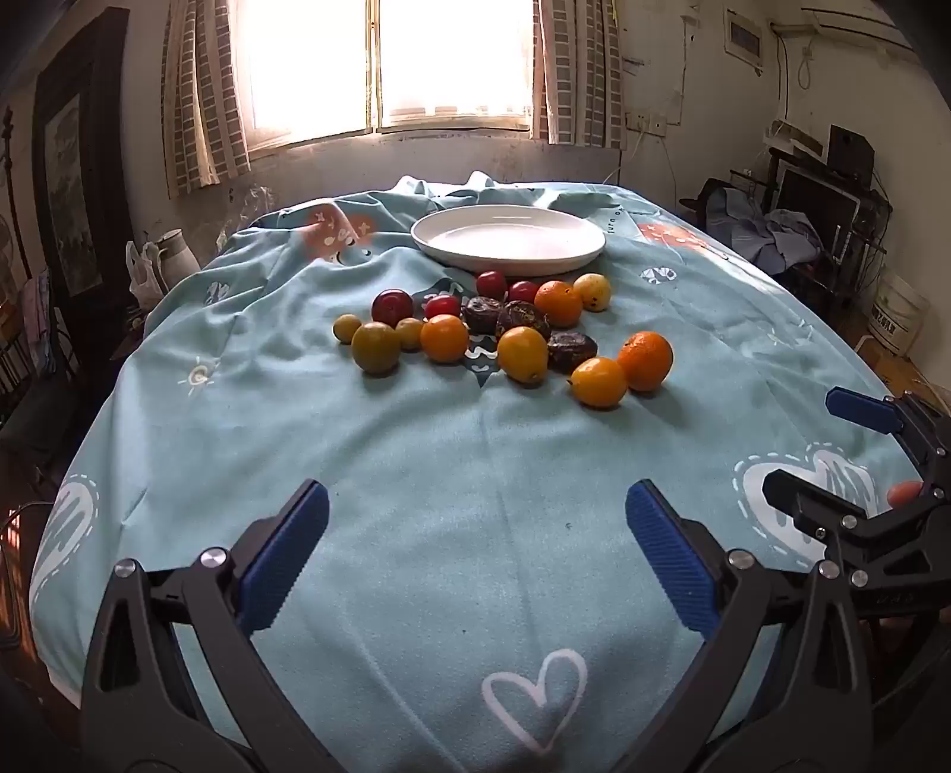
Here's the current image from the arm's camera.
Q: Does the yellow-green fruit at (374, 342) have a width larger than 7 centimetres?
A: No.
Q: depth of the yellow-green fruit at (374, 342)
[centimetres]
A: About 26.5 centimetres.
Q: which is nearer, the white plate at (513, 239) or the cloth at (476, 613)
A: The cloth.
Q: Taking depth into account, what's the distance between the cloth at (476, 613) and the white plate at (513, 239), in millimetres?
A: About 463 millimetres.
